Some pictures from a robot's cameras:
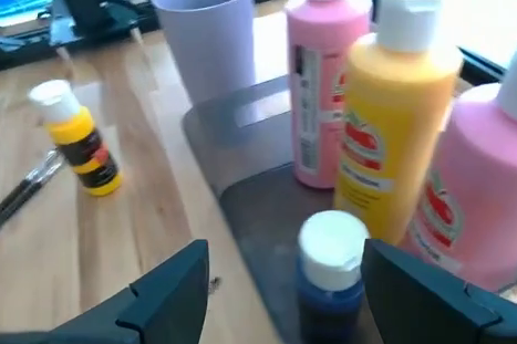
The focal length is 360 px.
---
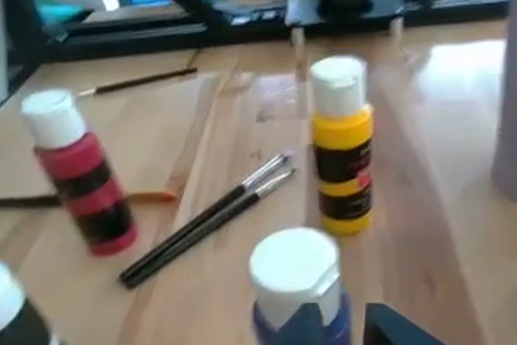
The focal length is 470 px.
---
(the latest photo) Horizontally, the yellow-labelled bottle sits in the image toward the right.
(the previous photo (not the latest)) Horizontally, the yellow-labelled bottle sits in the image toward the left.
